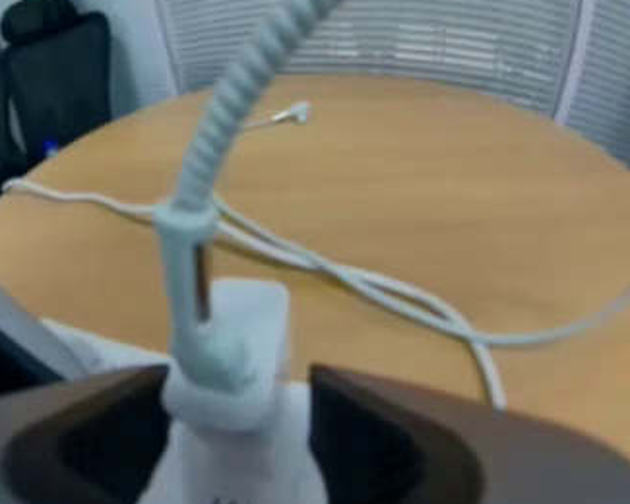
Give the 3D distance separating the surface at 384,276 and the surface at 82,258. 9.9 inches
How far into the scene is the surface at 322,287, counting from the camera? 7.9 inches
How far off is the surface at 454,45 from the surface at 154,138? 26.0 inches
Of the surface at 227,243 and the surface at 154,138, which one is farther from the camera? the surface at 154,138
